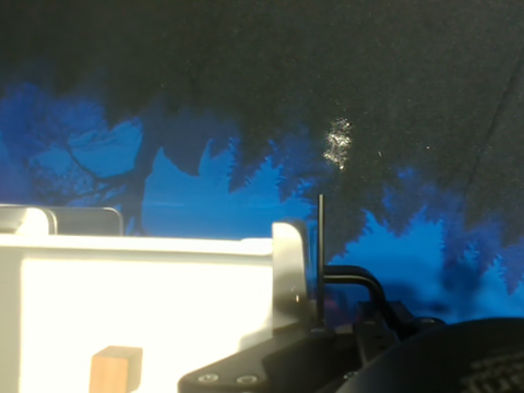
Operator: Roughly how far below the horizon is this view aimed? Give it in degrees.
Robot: Approximately 82 degrees
